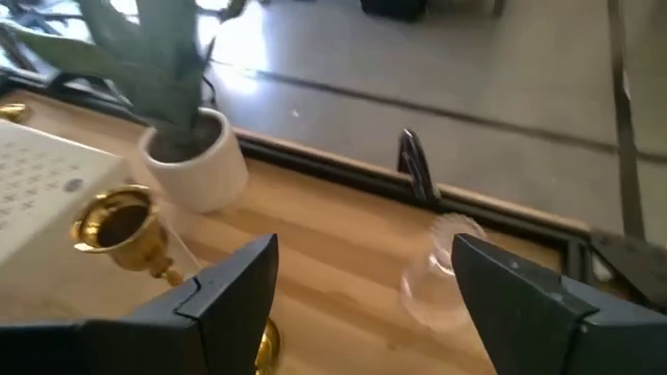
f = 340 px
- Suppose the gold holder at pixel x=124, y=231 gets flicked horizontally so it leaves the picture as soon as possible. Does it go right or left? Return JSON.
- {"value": "left"}
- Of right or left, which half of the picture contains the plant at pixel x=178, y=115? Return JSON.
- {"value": "left"}
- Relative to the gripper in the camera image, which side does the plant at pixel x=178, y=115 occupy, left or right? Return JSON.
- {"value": "left"}
